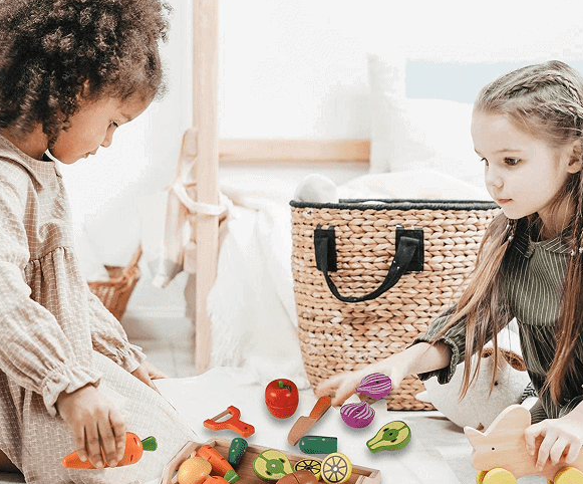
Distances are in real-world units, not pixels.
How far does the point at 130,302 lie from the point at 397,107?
0.81 meters

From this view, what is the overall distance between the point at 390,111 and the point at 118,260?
723 mm

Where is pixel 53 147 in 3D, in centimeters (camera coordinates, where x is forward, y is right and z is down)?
(97, -29, -12)

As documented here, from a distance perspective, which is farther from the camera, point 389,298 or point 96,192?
point 96,192

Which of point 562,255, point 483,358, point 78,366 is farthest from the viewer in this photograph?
point 483,358

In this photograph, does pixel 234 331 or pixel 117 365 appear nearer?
pixel 117 365

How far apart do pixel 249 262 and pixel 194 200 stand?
7.7 inches

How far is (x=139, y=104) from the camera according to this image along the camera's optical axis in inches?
39.3

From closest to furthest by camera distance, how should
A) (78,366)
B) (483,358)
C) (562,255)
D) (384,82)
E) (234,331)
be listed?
(78,366), (562,255), (483,358), (234,331), (384,82)

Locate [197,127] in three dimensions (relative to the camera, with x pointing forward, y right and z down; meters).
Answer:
(1.61, -0.19, -0.23)

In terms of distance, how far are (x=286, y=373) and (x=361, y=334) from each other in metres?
0.21

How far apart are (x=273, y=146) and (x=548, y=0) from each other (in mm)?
844

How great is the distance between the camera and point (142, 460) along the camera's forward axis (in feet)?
3.13

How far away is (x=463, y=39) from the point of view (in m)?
2.07

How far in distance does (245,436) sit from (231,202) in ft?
2.20

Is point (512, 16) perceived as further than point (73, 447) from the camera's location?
Yes

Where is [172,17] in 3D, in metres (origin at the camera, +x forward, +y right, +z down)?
(1.97, -0.29, -0.55)

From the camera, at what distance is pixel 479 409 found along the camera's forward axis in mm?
1138

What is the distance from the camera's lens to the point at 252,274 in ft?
5.07

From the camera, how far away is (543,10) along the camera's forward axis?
2.09 m

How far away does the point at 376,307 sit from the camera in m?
1.31

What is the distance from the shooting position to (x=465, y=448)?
109 cm

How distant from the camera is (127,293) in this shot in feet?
5.90
